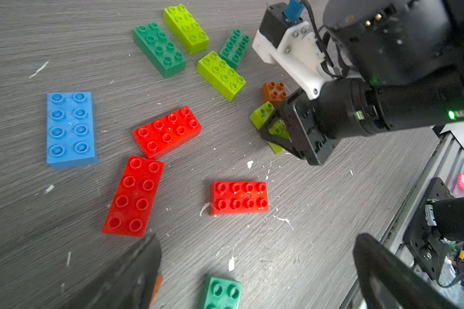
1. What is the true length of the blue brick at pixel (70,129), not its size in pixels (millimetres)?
about 66 millimetres
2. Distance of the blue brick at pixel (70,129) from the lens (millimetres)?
about 181 millimetres
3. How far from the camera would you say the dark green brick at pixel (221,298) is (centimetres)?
about 18.1 centimetres
